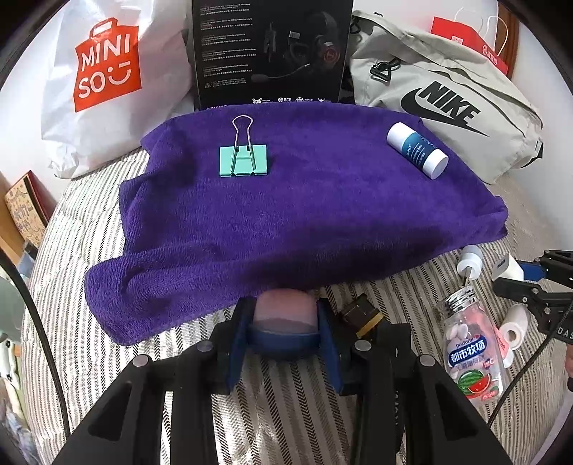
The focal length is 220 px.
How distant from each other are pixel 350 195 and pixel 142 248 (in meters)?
0.16

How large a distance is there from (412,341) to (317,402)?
70mm

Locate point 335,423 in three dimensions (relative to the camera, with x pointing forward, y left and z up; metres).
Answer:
(0.088, -0.028, -0.094)

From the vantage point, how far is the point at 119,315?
0.288 feet

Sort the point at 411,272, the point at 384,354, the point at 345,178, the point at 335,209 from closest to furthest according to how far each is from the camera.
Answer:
the point at 384,354
the point at 411,272
the point at 335,209
the point at 345,178

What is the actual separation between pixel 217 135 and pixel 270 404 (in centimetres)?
24.3

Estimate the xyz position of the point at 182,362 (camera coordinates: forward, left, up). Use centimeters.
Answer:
(6.4, 3.6, -4.0)

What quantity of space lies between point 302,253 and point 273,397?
7.8 cm

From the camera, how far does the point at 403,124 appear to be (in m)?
0.21

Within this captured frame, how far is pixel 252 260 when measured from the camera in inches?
3.93

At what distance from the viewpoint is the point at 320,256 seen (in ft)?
0.34

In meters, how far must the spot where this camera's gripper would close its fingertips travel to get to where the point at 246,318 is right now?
0.03

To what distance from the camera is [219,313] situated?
0.12 metres

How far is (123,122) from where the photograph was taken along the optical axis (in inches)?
6.64

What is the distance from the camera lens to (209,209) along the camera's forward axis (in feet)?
0.52

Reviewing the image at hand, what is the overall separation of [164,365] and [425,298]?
0.521ft

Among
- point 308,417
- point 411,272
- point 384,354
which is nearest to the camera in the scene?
point 384,354

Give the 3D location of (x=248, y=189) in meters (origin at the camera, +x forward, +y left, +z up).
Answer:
(0.171, 0.028, 0.047)

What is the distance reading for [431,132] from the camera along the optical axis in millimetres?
222

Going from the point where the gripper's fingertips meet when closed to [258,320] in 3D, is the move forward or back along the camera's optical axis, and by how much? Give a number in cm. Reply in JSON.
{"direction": "back", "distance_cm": 2.7}

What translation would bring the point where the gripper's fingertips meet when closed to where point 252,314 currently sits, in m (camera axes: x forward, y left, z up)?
(-0.023, 0.015, 0.001)

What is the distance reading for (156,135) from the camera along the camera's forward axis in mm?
177

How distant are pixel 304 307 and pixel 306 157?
15.3 cm

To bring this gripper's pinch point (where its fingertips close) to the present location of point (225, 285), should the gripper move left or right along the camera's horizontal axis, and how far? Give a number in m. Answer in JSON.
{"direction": "left", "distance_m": 0.027}

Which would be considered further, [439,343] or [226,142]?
[226,142]

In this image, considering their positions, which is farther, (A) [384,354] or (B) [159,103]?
(B) [159,103]
